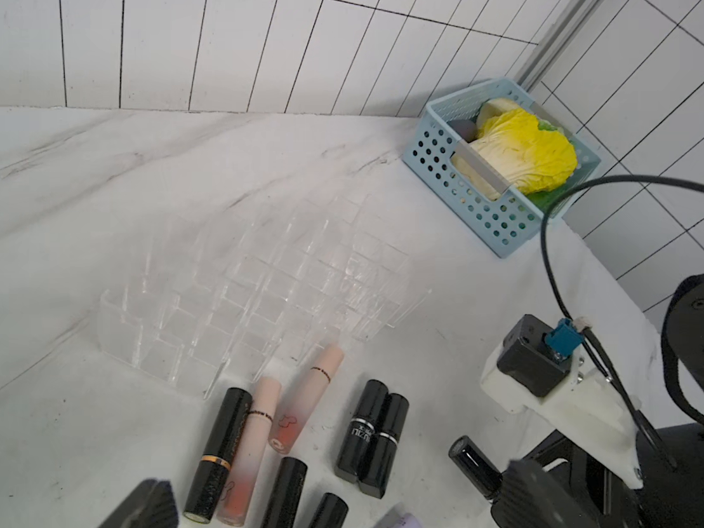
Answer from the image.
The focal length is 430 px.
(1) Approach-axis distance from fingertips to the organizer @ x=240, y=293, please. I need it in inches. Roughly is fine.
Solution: Roughly 10 in ahead of the tips.
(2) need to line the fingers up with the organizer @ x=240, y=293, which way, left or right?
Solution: That's left.
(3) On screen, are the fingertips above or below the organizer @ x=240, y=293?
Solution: In the camera image, the fingertips are below the organizer @ x=240, y=293.
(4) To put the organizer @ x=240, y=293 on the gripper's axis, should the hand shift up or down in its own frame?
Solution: It's down.
